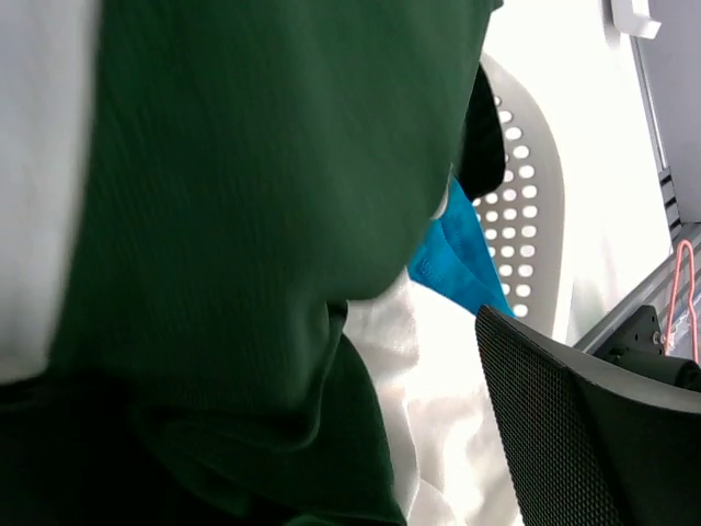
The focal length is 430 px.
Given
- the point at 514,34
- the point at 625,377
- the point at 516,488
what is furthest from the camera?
the point at 514,34

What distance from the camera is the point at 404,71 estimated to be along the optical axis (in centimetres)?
10.2

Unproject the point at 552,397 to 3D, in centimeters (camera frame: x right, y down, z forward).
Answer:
(4.3, 2.9, 9.3)

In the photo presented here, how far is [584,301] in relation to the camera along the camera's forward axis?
401mm

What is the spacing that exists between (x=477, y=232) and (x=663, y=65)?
477 millimetres

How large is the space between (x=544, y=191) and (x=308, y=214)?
0.643 ft

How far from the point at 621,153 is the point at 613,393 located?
461 mm

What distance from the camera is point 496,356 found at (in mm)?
130

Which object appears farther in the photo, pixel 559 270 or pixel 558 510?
pixel 559 270

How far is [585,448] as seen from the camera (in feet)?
0.263

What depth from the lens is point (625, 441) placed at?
0.068 metres

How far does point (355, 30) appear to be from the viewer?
8.9 centimetres

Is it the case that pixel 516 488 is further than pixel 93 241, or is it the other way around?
pixel 516 488

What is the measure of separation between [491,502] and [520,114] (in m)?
0.195

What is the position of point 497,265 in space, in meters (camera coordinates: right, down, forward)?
(0.082, 0.000, 0.243)

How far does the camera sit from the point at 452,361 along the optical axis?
0.190 metres

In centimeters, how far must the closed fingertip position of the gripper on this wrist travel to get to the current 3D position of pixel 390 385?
3.0

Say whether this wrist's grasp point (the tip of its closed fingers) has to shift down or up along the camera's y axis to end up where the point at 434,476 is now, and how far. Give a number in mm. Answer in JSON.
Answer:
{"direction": "down", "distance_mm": 68}

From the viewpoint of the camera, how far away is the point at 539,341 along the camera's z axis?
0.109 metres

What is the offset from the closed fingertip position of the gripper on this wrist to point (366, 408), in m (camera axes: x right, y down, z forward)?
(0.005, 0.021, -0.031)

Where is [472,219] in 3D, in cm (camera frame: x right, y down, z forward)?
(6.3, -2.5, 22.9)

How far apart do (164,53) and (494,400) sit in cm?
12.2

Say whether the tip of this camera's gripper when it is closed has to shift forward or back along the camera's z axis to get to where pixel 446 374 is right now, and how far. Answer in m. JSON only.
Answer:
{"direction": "forward", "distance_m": 0.038}

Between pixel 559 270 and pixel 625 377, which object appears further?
pixel 559 270

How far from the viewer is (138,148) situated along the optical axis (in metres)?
0.068

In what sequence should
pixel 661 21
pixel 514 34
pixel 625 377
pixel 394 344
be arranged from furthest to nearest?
pixel 661 21
pixel 514 34
pixel 394 344
pixel 625 377

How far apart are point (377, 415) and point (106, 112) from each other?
97 millimetres
